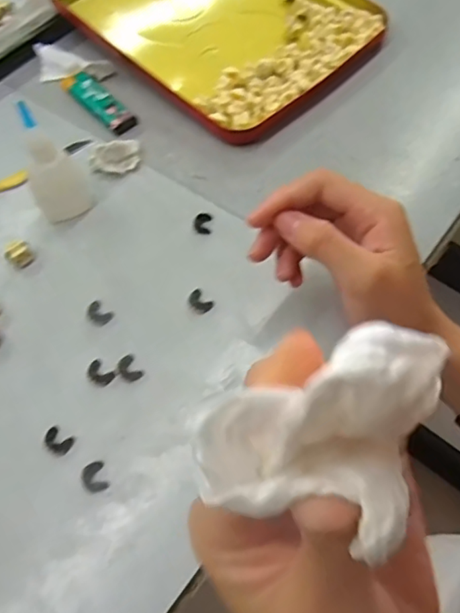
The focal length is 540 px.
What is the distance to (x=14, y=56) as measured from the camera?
0.476 m

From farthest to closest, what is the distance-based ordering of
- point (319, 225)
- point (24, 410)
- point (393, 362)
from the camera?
1. point (24, 410)
2. point (319, 225)
3. point (393, 362)

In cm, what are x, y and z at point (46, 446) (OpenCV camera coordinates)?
(-10.3, 7.9, 30.4)

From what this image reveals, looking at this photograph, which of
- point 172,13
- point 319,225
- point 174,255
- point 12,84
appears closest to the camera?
point 319,225

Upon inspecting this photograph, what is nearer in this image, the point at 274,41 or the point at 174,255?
the point at 174,255

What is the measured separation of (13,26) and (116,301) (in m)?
0.303

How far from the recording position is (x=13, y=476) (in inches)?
11.75

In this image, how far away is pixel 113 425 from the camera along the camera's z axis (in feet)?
1.012

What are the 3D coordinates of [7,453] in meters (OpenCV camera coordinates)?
(-0.125, 0.083, 0.306)

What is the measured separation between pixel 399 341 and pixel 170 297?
0.864 ft

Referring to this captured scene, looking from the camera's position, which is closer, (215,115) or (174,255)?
(174,255)

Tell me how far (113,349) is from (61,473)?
78 millimetres

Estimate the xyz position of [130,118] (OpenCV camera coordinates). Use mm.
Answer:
(-78, -148, 432)

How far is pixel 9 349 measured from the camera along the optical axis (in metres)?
0.341

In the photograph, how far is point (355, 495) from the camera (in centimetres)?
10.3

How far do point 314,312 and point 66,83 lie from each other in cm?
30.2

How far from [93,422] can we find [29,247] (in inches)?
5.57

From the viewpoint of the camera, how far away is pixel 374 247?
277 mm

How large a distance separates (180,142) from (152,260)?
11.2cm

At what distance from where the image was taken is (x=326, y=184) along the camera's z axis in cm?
28.3

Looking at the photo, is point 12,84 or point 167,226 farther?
point 12,84

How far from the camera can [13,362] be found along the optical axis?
336mm

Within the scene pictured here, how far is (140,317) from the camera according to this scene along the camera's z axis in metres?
0.347
